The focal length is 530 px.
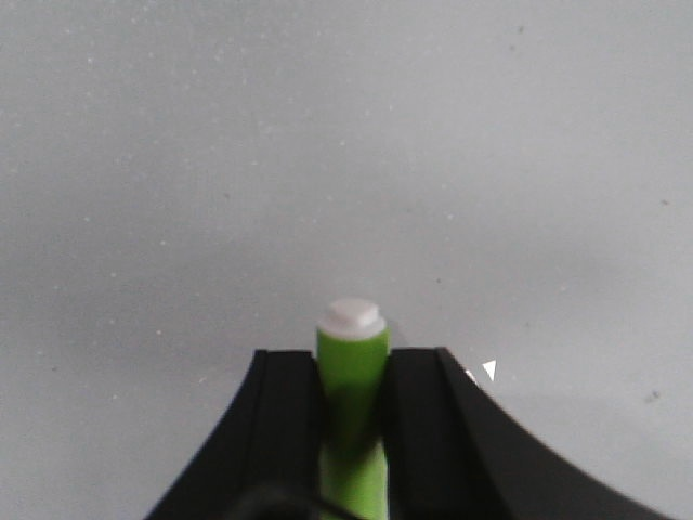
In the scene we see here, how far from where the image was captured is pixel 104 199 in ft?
0.411

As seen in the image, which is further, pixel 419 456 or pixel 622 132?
pixel 622 132

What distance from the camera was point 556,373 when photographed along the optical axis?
13.3cm

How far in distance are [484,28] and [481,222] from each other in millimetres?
43

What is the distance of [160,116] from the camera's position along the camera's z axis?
122mm

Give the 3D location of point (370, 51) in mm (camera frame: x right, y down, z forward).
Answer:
(6, -44, 119)

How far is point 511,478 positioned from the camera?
7.2cm

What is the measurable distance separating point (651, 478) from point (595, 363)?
0.035 metres

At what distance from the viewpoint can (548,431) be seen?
13.5 cm

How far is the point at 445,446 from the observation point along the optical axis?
0.084 metres

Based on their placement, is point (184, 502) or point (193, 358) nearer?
point (184, 502)

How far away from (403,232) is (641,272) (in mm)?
58

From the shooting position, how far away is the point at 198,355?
5.19 inches

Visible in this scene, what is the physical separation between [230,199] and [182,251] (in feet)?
0.056

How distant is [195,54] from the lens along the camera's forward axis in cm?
11.9

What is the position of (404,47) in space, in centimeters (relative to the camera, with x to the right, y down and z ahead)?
(1.4, -4.5, 11.9)

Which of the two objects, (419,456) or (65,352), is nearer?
(419,456)

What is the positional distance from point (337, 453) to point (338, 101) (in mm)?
76

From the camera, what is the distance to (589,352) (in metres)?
0.132

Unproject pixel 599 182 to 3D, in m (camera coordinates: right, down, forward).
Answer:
(0.060, -0.015, 0.125)

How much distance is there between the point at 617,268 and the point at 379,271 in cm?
5.7
